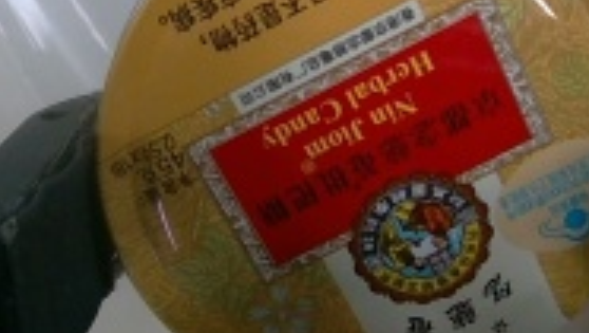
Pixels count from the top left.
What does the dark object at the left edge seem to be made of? It seems to be made of dark rubber or plastic.
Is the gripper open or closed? It's not possible to tell, because only one dark part that may be a gripper finger is visible at the left edge.
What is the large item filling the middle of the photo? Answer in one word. Tin
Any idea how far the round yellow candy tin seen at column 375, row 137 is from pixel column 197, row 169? roughly 19 mm
